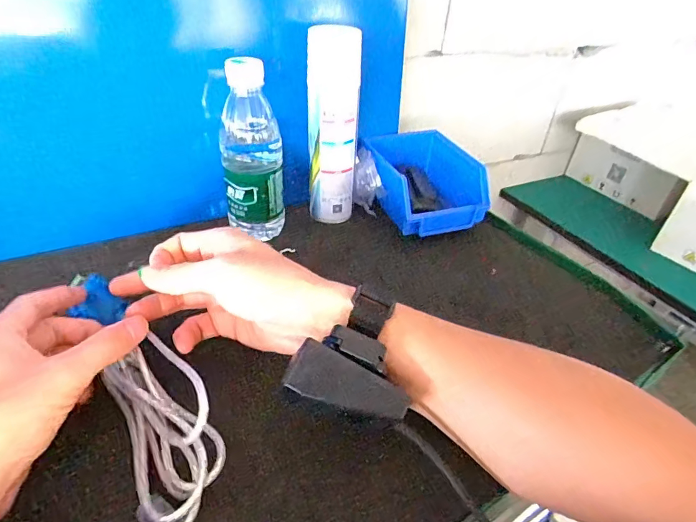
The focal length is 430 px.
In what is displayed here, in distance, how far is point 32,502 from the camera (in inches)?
9.58

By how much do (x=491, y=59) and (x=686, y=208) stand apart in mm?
596

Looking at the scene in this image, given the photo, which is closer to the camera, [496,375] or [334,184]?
[496,375]

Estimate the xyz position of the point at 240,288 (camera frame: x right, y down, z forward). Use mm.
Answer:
(-69, 18, 273)

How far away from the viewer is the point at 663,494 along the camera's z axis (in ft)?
0.709

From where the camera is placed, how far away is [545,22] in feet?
4.268

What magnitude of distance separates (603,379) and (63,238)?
1.641ft

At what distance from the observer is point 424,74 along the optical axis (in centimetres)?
128.0

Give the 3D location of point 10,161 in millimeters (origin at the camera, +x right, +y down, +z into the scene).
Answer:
(-321, -95, 406)

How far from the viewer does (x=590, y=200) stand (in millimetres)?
817

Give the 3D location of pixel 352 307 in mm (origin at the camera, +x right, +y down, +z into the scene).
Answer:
(3, 29, 268)

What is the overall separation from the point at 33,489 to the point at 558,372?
0.317 metres

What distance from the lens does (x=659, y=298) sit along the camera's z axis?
0.640m

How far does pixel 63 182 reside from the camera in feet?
1.439

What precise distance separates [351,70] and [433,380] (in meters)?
0.303

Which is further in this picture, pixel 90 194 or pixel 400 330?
pixel 90 194

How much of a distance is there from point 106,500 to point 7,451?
3.19 inches

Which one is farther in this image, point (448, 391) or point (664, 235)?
point (664, 235)

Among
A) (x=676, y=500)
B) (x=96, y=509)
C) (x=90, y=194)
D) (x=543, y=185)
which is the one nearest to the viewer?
(x=676, y=500)

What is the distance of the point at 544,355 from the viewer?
266 millimetres

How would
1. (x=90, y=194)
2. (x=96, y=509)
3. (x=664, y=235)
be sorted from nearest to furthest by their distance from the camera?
(x=96, y=509) → (x=90, y=194) → (x=664, y=235)

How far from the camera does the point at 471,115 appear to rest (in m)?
1.152

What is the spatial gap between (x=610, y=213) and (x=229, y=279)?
757mm
